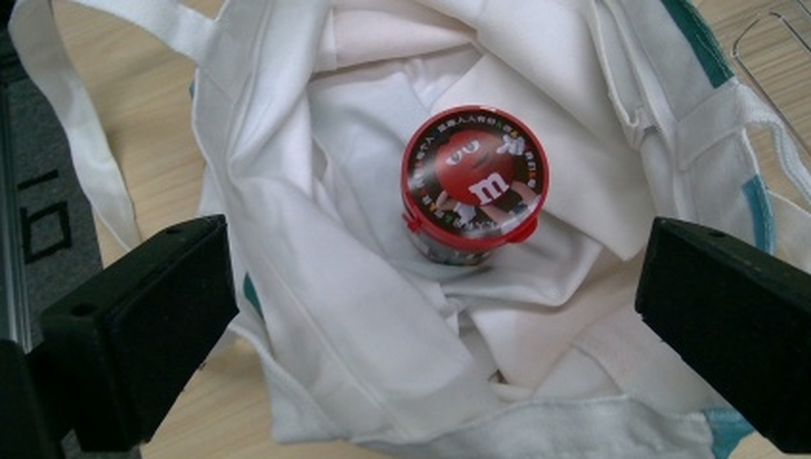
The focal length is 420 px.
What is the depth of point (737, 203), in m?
0.145
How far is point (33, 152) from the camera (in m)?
1.086
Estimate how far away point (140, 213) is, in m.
0.269
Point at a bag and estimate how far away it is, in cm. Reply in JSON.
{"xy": [496, 358], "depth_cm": 20.8}
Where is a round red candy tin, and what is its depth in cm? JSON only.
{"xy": [475, 184], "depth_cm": 17.6}
